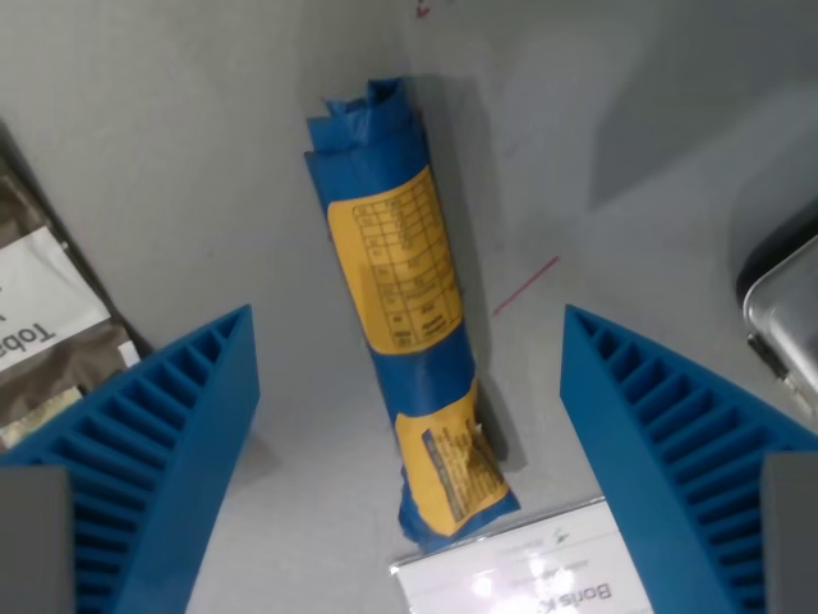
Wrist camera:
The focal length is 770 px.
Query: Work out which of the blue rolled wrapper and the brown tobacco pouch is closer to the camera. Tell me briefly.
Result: The blue rolled wrapper, it seems.
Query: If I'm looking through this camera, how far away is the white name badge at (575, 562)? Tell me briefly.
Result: About 0.300 m from the camera.
